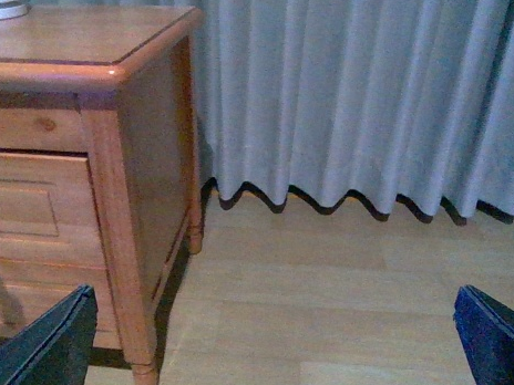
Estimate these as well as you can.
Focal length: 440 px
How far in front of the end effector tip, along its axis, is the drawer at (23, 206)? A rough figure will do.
33cm

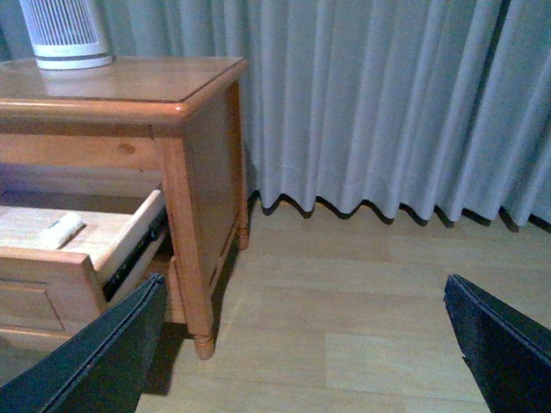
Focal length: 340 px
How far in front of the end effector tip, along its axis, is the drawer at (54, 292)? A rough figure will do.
17cm

